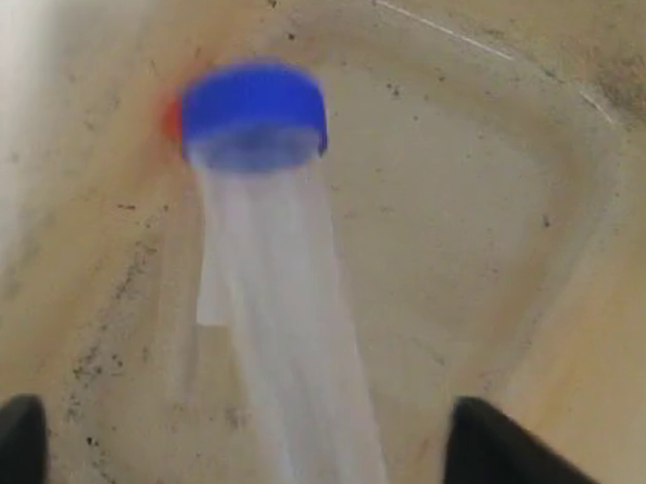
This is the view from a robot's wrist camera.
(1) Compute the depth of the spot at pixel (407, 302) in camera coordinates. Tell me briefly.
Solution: Estimated at 275 millimetres.
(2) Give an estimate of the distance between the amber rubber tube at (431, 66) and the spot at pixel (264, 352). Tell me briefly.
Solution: I can't answer that: there isn't an amber rubber tube in the photo.
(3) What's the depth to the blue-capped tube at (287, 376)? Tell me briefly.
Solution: Looks like 271 millimetres.
